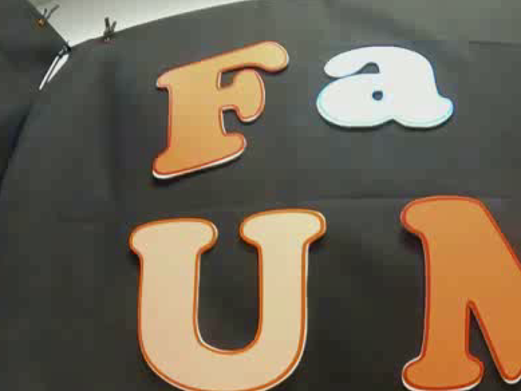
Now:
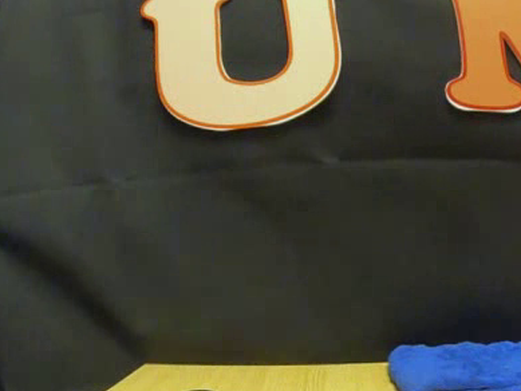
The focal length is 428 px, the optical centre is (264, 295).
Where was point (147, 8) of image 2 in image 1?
[135, 239]
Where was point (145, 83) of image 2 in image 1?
[128, 324]
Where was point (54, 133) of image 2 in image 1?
[44, 352]
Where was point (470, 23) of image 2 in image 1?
[438, 292]
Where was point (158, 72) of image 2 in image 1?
[140, 319]
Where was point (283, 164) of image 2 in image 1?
out of view
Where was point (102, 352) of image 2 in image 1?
out of view
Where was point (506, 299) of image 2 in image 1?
out of view
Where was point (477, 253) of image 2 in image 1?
out of view
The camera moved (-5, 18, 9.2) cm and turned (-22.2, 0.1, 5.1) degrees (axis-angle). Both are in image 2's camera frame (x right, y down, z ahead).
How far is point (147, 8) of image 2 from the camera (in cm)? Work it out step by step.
Match in image 1: (135, 239)
Lens distortion: too large to triangulate
Depth by eye ~ 54.5 cm
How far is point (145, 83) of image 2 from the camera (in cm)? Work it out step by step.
Match in image 1: (128, 324)
Lens distortion: too large to triangulate
Depth by eye ~ 58.0 cm
